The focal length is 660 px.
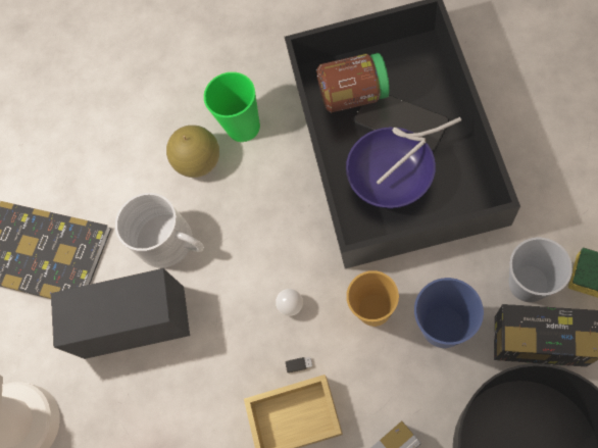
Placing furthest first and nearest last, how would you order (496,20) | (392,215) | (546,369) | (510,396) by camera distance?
(496,20) > (392,215) > (510,396) > (546,369)

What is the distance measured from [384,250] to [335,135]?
0.746 feet

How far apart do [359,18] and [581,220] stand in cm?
46.7

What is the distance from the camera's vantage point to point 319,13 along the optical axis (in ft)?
3.810

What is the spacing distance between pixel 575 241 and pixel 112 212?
71.9 centimetres

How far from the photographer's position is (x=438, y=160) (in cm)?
102.5

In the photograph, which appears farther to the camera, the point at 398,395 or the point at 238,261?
the point at 238,261

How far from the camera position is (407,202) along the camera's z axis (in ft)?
3.174

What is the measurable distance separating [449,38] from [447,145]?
0.167m

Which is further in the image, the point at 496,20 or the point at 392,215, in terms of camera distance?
the point at 496,20

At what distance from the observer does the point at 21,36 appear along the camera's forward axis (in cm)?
123.2

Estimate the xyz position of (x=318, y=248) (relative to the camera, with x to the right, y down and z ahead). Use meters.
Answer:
(0.031, 0.037, 1.003)

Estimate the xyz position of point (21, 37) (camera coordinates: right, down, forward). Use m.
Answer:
(-0.503, -0.339, 1.231)

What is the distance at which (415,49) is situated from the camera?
1105 mm

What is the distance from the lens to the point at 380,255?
96.4 centimetres

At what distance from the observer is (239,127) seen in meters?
1.030

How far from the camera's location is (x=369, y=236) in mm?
996
